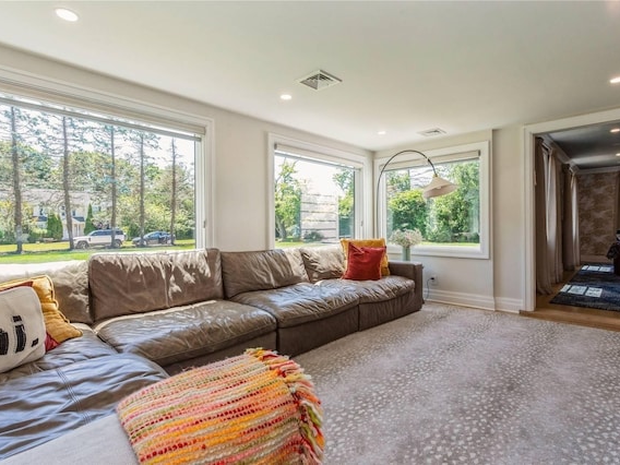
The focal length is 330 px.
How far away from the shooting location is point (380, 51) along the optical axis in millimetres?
2203

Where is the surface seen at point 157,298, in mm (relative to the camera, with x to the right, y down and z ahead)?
(-1144, 496, 2494)

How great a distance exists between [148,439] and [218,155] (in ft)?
9.37

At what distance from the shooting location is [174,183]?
304 cm

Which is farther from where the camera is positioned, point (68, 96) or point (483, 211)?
point (483, 211)

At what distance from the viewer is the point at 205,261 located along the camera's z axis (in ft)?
9.54

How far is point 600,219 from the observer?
7.71 meters

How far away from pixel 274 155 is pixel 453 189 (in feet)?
6.81

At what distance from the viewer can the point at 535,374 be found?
2289 mm

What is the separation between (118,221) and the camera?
8.94 ft

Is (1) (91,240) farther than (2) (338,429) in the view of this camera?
Yes

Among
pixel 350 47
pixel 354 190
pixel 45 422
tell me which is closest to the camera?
pixel 45 422

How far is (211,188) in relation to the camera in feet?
10.5

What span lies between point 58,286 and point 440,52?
2892mm

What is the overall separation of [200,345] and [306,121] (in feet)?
8.60

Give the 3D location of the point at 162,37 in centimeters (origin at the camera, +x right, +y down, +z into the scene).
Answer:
(-92, -121, 206)

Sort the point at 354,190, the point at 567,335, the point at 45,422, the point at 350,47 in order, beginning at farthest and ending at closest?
the point at 354,190 → the point at 567,335 → the point at 350,47 → the point at 45,422

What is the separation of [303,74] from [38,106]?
74.4 inches

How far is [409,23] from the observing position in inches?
74.7

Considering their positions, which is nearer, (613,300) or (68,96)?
(68,96)

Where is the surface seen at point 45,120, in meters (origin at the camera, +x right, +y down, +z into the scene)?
(-1.88, -0.80, 2.36)

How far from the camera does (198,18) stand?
1.87 m

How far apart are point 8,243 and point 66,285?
0.55m
